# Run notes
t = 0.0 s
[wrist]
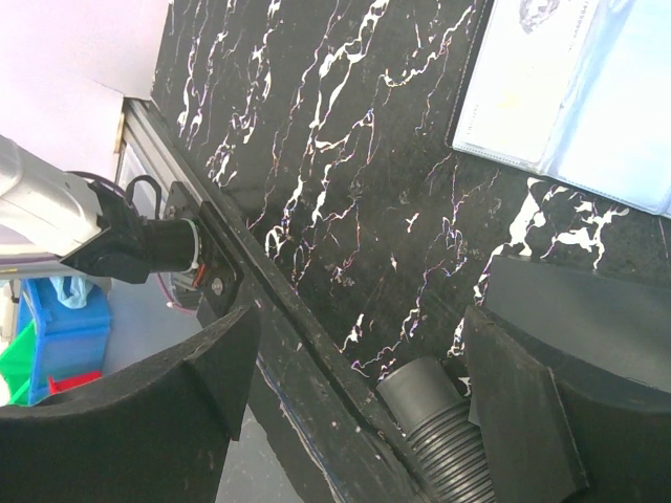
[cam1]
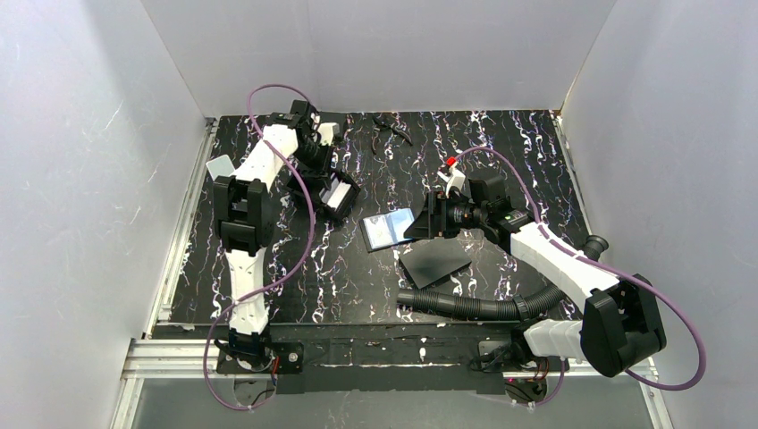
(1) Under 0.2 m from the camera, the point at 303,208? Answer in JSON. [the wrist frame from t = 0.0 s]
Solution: {"value": false}
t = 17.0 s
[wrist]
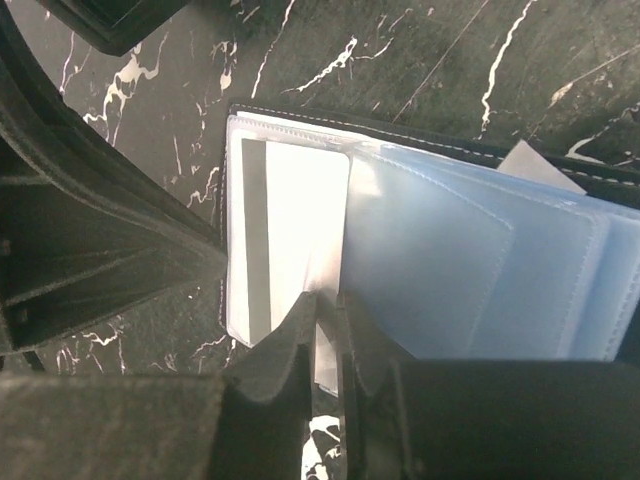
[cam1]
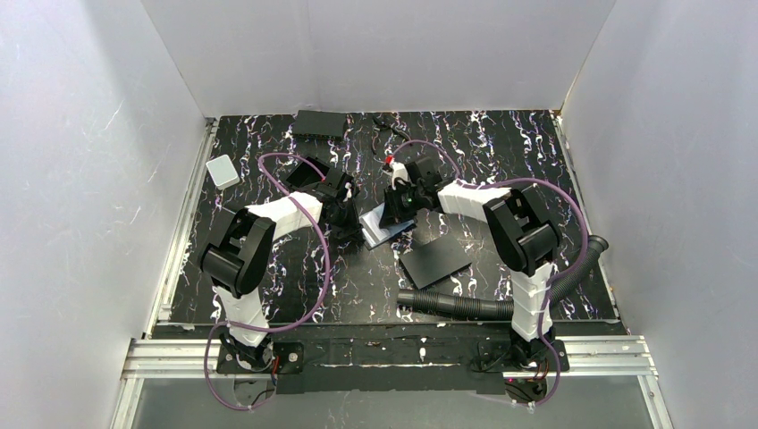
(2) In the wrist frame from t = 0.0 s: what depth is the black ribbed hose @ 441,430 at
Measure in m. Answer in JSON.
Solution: {"value_m": 0.262}
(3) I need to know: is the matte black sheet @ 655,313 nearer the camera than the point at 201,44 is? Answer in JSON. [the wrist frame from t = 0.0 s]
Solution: {"value": true}
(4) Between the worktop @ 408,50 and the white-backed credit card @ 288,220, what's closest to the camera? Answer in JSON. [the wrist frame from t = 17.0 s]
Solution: {"value": "worktop"}
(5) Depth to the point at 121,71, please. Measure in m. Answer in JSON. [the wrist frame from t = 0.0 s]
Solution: {"value_m": 0.697}
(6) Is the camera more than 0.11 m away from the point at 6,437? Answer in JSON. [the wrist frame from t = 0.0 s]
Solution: {"value": false}
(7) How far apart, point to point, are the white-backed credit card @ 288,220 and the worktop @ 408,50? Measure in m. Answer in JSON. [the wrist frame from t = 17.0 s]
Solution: {"value_m": 0.067}
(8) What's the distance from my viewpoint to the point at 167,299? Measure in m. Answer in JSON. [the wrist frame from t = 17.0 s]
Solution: {"value_m": 0.226}
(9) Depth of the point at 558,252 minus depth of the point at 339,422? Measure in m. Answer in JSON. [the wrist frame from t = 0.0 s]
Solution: {"value_m": -0.145}
